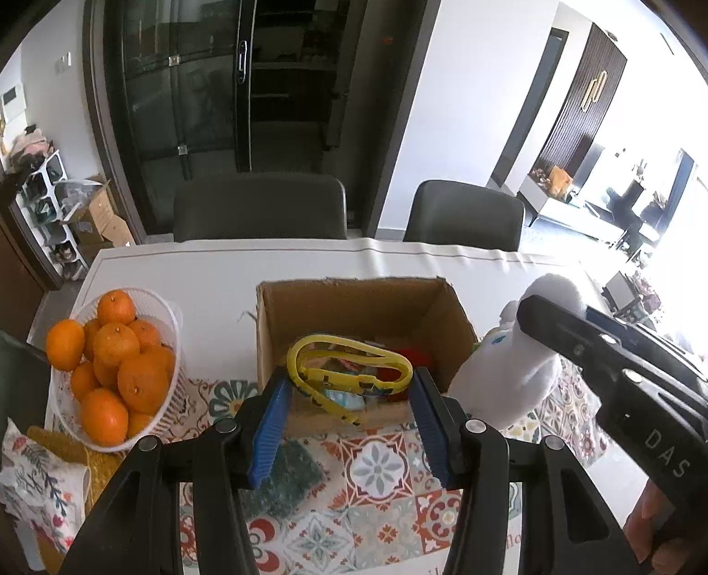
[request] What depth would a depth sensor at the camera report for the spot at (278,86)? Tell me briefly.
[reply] It's about 90.5 in away.
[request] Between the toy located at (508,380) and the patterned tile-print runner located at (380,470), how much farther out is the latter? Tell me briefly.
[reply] Just about 7.7 in.
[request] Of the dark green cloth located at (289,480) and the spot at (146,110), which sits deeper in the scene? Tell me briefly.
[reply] That's the spot at (146,110).
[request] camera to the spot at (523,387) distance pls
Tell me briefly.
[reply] Its depth is about 4.7 in.
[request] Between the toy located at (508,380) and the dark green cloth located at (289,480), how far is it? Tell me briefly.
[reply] My estimate is 11.2 in.
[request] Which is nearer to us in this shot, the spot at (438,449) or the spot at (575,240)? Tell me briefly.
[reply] The spot at (438,449) is in front.
